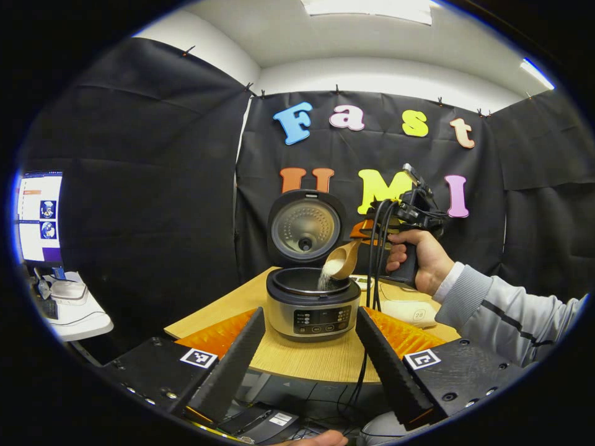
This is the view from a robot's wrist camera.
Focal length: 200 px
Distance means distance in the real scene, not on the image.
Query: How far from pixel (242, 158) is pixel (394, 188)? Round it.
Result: 91 centimeters
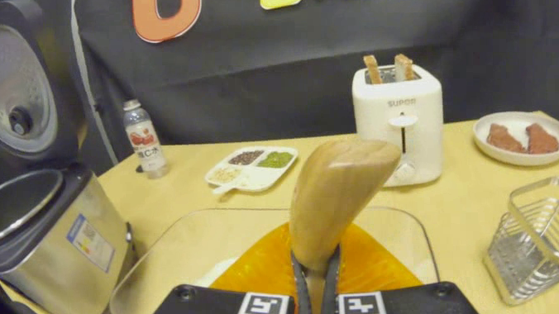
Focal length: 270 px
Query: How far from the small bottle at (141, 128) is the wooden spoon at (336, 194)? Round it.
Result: 56 centimeters
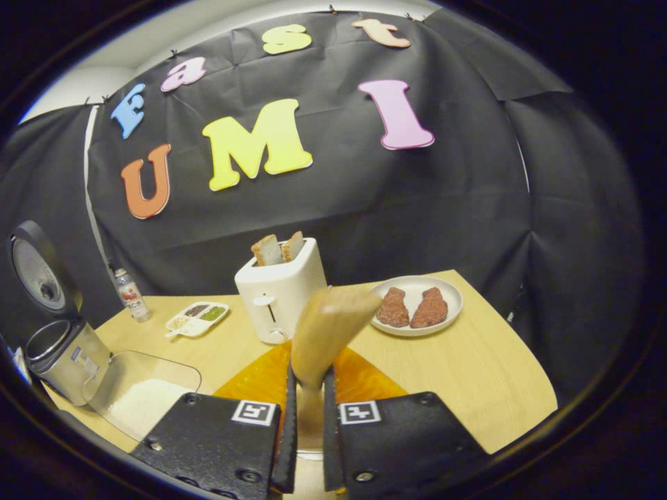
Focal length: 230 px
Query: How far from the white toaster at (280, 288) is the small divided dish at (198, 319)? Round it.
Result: 33 centimeters
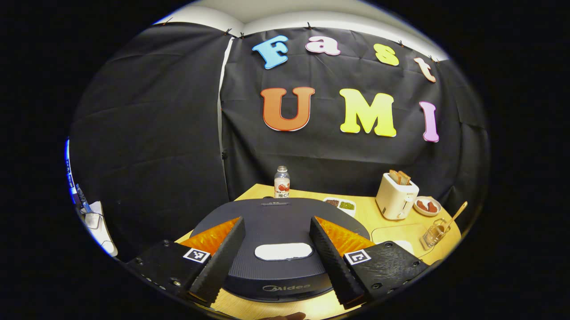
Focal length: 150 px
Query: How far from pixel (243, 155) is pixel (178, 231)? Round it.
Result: 72 centimeters
